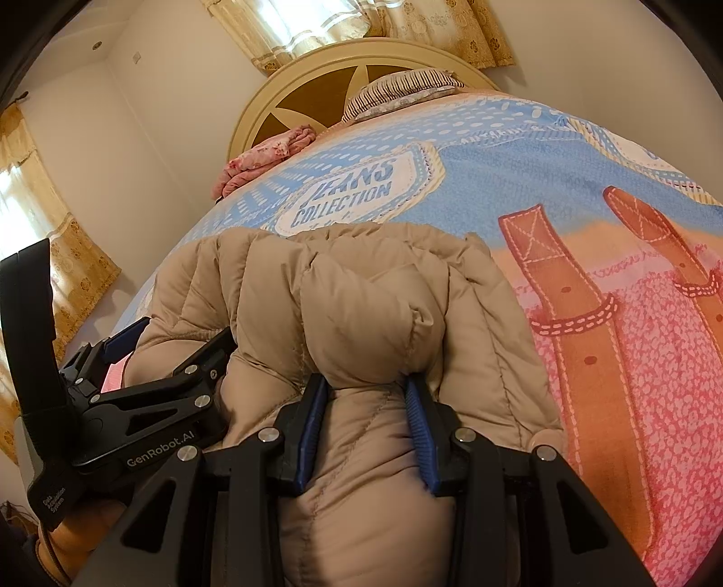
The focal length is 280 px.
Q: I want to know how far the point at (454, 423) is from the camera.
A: ~0.082 m
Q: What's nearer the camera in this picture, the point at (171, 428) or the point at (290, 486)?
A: the point at (290, 486)
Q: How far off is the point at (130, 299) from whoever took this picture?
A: ~1.378 m
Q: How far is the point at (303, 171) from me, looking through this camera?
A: ~0.710 m
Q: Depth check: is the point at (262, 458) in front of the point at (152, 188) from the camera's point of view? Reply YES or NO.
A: YES
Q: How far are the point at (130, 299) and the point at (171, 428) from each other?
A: ~1.996 m
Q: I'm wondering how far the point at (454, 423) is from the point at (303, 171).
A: ~0.791 m
